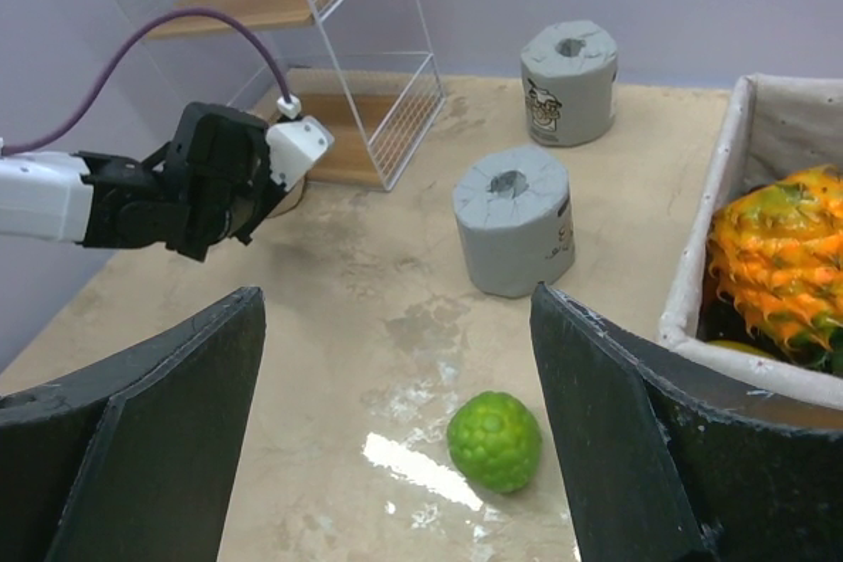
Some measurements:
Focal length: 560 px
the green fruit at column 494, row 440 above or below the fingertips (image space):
Below
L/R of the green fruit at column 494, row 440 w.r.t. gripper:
Right
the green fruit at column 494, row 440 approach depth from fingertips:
6 centimetres
